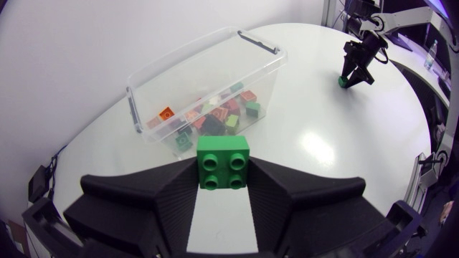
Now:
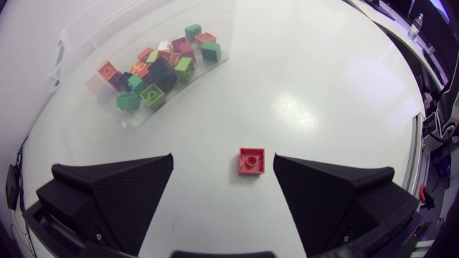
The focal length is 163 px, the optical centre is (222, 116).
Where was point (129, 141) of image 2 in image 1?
hidden
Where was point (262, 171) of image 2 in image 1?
hidden
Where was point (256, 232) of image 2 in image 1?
hidden
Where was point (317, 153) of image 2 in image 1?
hidden
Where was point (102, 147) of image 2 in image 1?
hidden
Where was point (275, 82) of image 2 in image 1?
[299, 137]
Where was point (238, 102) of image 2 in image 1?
[271, 152]
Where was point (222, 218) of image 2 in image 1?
[252, 233]
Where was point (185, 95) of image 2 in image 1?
hidden
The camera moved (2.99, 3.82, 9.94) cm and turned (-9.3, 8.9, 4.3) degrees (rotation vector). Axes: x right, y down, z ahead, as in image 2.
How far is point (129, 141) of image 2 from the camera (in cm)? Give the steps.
Match in image 1: hidden, so can't triangulate
Depth by eye ≈ 24.0 cm
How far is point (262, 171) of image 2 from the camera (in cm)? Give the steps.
Match in image 1: hidden, so can't triangulate
Depth by eye ≈ 18.9 cm
